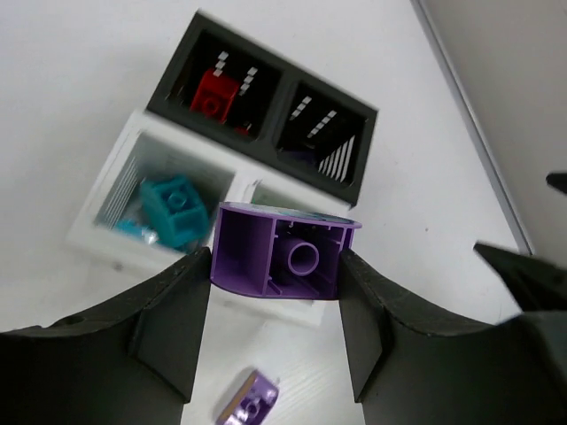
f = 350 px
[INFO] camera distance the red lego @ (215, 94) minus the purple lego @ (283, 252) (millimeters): 184
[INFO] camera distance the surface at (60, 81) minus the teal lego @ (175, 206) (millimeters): 75
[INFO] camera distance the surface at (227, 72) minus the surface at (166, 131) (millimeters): 70
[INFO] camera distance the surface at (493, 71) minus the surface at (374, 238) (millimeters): 140
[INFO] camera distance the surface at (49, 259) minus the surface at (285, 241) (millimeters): 182
